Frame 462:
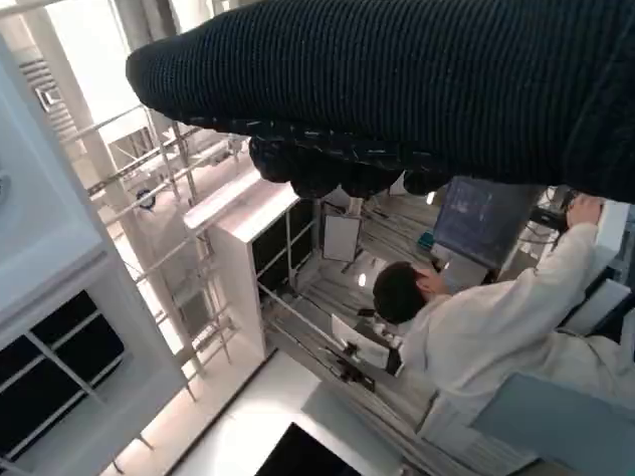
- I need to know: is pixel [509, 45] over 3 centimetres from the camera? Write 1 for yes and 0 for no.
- 1
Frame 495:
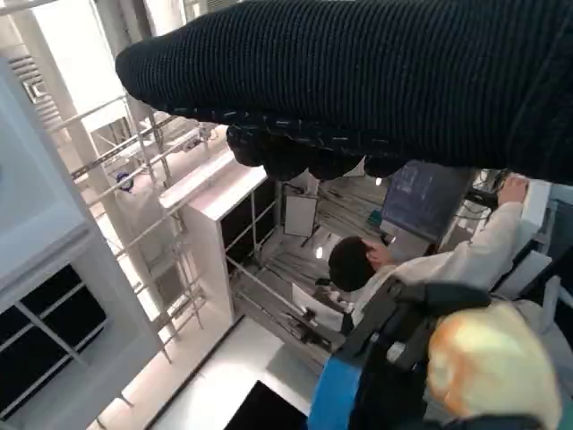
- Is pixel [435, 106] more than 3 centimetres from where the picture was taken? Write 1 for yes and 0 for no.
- 1
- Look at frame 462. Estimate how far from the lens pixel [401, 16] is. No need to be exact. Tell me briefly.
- 6 centimetres or so.
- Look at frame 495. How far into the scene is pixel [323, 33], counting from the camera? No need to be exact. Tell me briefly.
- Roughly 7 centimetres.
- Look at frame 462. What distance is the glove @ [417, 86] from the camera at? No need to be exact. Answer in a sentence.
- The depth is 6 centimetres.
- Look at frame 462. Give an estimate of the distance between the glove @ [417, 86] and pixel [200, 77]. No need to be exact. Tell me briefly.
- Roughly 4 centimetres in a straight line.
